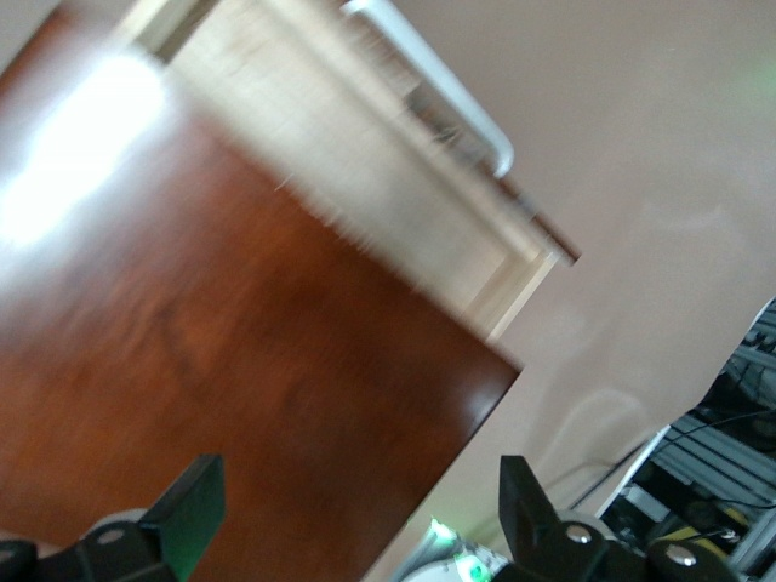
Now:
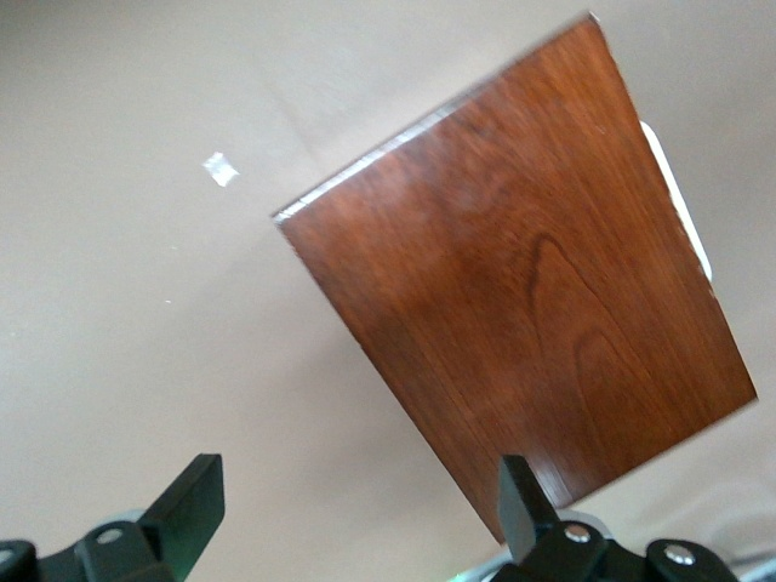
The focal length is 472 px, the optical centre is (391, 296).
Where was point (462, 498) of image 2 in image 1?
hidden
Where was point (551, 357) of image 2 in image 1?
[258, 435]
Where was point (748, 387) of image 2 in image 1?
[502, 365]
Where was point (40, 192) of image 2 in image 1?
out of view
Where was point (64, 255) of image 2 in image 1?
out of view
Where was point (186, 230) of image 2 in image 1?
out of view
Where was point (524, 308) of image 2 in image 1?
[191, 399]
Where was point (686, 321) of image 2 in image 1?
[401, 330]
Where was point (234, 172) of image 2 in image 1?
out of view
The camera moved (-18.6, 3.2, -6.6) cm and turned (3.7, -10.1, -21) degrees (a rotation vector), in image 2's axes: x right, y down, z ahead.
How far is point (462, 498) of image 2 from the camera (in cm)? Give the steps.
In image 1: hidden, so can't triangulate
Depth ≈ 64.2 cm
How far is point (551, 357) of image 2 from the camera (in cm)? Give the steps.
In image 1: (258, 435)
Lens distortion: small
Without the rotation = (258, 435) rotated by (-3.7, 10.1, 21) degrees = (296, 420)
Parallax in x = 296 - 551 = -255 px
Pixels from centre = 296 - 391 = -95 px
Depth = (focal length * move right - pixels from centre * move ahead) / parallax = (472 * (-18.6) - (-95) * (-6.6)) / (-255) = (-8779.2 - 627) / (-255) = -9406.2 / (-255) = 36.9 cm
